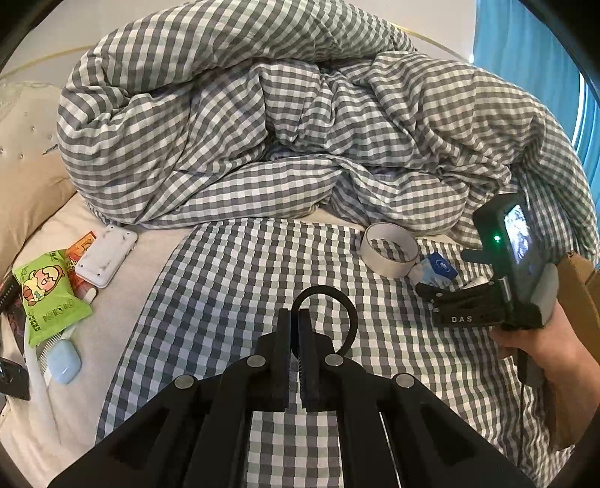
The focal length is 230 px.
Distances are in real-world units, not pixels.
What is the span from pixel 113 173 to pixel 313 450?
0.33 m

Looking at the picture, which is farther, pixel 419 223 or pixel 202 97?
pixel 419 223

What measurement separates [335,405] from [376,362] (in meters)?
0.16

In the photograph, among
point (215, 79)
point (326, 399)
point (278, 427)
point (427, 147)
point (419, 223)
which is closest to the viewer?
point (326, 399)

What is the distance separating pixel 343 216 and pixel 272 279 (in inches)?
6.85

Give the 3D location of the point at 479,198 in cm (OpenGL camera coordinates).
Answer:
(35.3, 11.0, -31.9)

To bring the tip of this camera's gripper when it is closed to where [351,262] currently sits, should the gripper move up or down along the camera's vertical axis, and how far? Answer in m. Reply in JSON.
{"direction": "up", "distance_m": 0.027}

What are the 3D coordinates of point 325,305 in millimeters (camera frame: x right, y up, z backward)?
(38, -53, -254)

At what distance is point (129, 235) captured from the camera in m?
0.29

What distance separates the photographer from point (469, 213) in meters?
0.33

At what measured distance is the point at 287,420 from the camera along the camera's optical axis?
160mm

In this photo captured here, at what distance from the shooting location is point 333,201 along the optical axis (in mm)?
362

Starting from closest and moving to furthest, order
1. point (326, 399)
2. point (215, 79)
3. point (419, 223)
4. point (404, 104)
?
1. point (326, 399)
2. point (215, 79)
3. point (404, 104)
4. point (419, 223)

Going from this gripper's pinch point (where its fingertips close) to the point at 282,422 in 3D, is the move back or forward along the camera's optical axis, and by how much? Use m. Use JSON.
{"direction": "forward", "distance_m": 0.028}

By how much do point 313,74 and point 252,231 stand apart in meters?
0.25

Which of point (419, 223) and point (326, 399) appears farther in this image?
point (419, 223)

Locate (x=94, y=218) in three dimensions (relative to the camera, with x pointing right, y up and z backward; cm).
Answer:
(-37.9, 7.4, -32.1)

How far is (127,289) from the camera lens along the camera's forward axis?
238mm

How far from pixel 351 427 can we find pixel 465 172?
400 millimetres

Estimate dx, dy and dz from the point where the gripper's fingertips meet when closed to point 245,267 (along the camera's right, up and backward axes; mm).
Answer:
(-56, 22, -151)

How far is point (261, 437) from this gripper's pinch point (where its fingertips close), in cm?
11.6

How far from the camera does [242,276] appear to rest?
27.3cm

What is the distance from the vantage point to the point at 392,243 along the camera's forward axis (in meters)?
0.33

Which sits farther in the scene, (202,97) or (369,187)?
(369,187)

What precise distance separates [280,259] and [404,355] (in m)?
0.19

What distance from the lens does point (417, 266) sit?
28.1cm

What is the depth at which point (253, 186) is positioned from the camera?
299 mm
